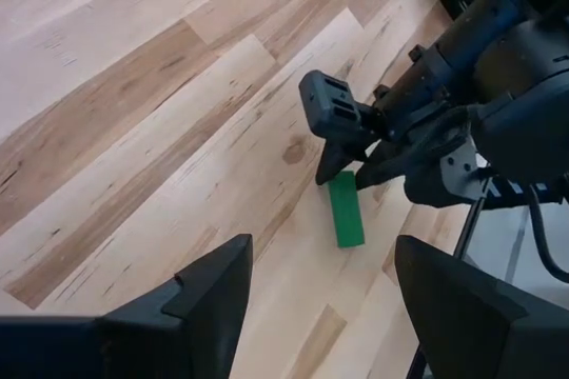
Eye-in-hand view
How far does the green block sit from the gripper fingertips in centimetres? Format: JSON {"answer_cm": 23.2}
